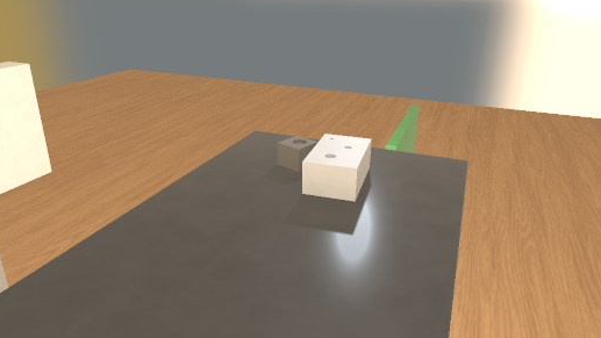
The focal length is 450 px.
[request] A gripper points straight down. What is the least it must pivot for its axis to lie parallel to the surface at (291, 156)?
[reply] around 0 degrees
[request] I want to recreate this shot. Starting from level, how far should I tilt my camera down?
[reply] around 23 degrees
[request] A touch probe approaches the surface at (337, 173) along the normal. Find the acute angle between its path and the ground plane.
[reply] around 0 degrees
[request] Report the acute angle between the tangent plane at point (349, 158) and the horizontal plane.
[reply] around 0 degrees
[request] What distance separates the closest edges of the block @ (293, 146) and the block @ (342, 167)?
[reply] around 1.1 cm
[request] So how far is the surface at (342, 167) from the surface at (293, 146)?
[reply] around 15.7 cm
